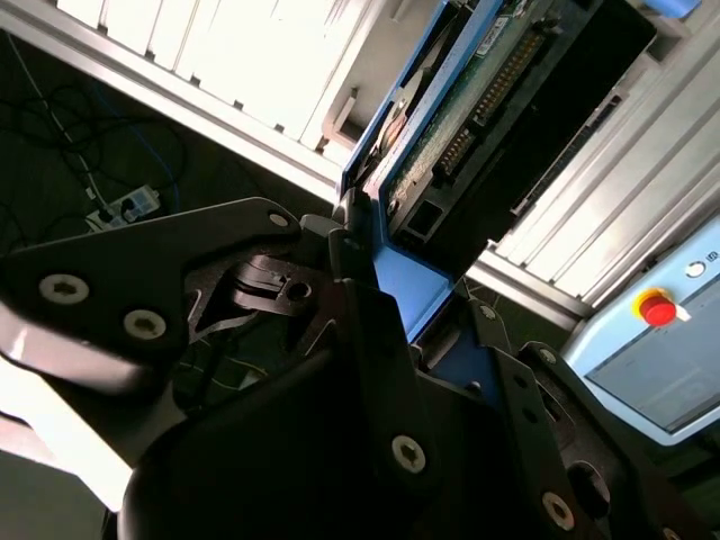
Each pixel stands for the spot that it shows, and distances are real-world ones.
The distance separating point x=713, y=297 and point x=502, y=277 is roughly 21 centimeters.
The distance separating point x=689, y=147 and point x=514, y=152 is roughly 39 centimeters.
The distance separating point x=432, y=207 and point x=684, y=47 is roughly 38 centimeters.
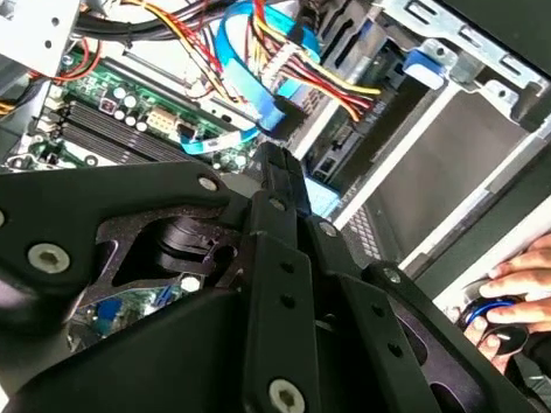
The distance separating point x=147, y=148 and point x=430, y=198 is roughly 21 centimeters.
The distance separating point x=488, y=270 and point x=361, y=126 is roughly 34 centimeters.
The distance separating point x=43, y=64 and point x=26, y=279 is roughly 15 centimeters.
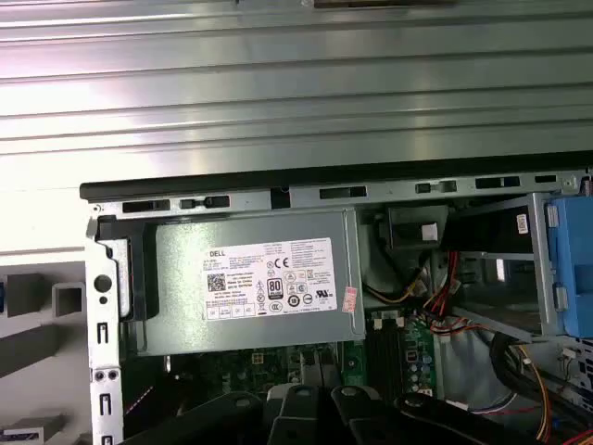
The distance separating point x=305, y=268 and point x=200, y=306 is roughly 7 centimeters.
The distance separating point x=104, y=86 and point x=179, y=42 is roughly 9 centimeters.
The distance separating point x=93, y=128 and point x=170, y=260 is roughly 25 centimeters.
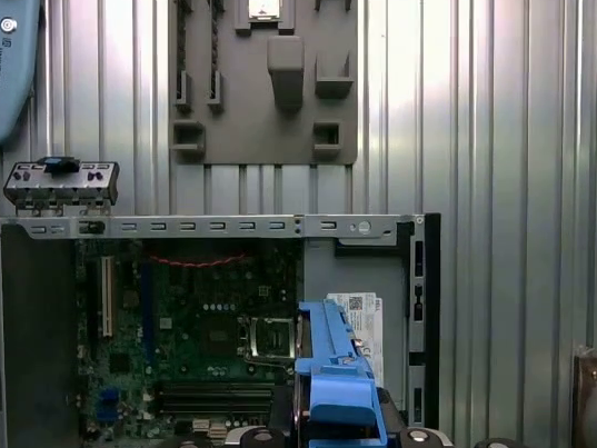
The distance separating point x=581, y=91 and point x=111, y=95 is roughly 53 centimeters.
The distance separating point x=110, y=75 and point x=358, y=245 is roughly 36 centimeters.
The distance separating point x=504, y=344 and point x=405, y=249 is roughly 26 centimeters.
